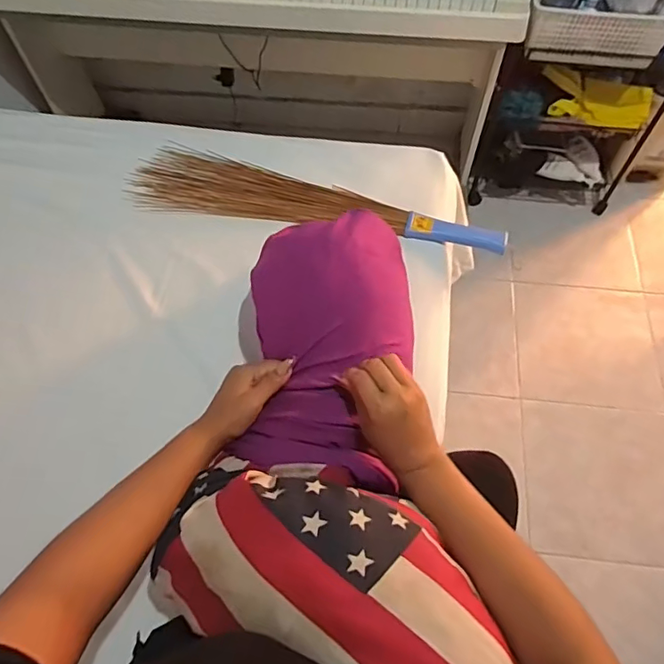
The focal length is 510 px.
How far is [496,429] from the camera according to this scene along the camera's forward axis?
1421mm

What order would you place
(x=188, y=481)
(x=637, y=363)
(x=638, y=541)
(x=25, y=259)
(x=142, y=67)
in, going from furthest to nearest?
(x=142, y=67) > (x=637, y=363) > (x=638, y=541) > (x=25, y=259) > (x=188, y=481)

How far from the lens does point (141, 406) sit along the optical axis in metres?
0.788

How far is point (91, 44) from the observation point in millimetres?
1558

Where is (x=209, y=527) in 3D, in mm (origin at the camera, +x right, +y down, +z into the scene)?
(-104, 166, 435)

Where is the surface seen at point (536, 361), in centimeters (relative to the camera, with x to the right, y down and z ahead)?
(60.0, 8.8, 150.1)

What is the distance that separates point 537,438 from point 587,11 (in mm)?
1090

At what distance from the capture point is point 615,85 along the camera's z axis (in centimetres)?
149.0

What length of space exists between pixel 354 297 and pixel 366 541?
271 mm

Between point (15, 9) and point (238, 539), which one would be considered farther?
point (15, 9)

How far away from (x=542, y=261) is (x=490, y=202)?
0.308 meters

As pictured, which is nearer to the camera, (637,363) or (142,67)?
(637,363)

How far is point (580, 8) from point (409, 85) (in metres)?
0.583

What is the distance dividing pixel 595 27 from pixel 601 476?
1134 mm

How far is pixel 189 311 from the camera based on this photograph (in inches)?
31.89

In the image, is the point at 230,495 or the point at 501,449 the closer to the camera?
the point at 230,495

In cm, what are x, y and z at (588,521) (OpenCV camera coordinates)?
(64.4, 47.4, 128.0)

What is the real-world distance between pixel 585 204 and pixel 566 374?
671 millimetres

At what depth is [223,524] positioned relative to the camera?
428 millimetres

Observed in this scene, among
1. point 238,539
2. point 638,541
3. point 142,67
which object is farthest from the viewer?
point 142,67

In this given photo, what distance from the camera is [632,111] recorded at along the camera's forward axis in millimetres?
1465

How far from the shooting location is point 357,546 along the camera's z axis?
0.400 meters

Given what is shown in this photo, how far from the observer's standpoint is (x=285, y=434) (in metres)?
0.549
